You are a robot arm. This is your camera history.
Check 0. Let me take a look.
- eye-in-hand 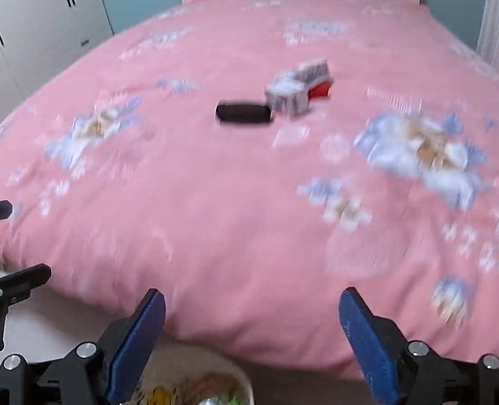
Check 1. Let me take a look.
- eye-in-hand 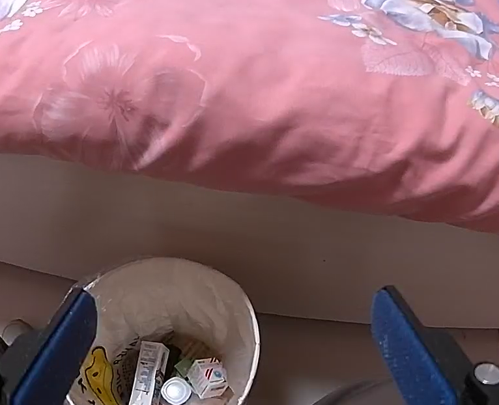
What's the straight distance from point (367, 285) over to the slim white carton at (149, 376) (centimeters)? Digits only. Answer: 38
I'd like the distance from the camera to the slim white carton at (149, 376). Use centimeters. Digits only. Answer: 59
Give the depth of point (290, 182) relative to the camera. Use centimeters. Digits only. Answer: 33
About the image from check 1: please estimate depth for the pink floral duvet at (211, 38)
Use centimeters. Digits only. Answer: 33
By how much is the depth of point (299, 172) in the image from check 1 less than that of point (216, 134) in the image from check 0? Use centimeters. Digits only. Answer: 10
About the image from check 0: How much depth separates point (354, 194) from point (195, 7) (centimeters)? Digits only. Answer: 120
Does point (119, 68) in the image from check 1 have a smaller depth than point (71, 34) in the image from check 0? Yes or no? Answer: yes
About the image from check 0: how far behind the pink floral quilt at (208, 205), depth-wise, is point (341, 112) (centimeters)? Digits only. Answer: 12
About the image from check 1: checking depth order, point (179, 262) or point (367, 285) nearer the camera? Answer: point (179, 262)
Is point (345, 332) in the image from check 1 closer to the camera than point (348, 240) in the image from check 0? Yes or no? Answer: no
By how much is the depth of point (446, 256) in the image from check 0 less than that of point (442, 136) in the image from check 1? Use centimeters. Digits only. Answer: 7
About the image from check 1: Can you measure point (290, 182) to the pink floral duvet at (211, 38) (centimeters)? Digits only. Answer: 14
